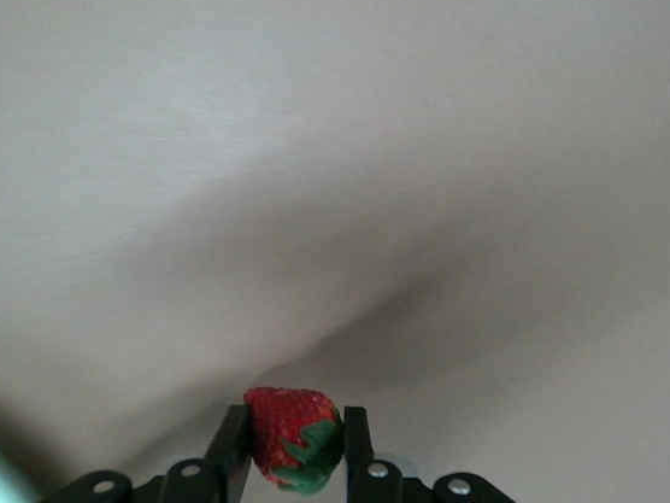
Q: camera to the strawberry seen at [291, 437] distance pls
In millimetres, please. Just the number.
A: 138
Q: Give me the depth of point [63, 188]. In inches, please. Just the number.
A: 6.3
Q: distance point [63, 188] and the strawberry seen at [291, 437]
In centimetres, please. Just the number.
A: 11.5
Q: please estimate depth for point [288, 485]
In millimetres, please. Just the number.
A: 138
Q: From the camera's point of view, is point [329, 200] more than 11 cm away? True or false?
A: True
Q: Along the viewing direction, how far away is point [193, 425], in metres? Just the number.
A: 0.180
